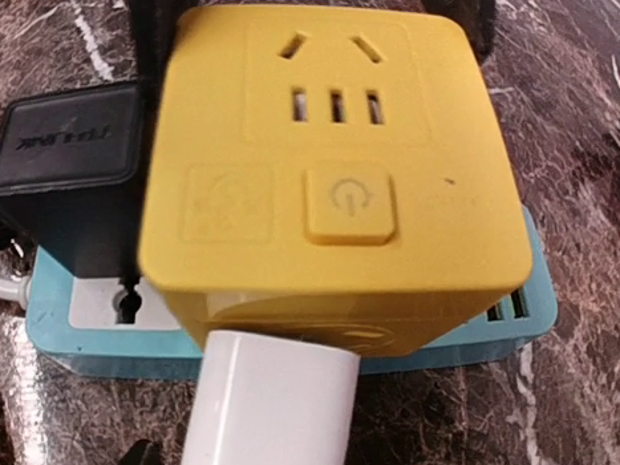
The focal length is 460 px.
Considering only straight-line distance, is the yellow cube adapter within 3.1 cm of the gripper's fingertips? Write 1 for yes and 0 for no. 0
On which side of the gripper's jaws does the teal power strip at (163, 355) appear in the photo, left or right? left
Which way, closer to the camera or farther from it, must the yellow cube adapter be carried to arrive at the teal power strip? farther
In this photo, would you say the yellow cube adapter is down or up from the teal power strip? up
